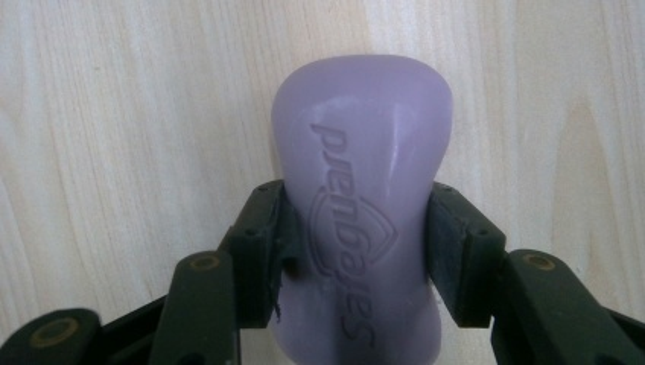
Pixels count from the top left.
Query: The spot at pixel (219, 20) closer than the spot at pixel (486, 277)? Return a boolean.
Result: False
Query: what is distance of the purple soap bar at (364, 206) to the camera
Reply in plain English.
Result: About 3.0 in from the camera.
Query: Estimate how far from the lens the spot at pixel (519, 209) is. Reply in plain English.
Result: Roughly 4.9 in from the viewpoint.
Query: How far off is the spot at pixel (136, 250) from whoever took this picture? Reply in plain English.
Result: Somewhere near 5.1 in.
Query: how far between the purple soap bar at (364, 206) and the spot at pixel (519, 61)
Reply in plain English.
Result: Around 3.6 in.
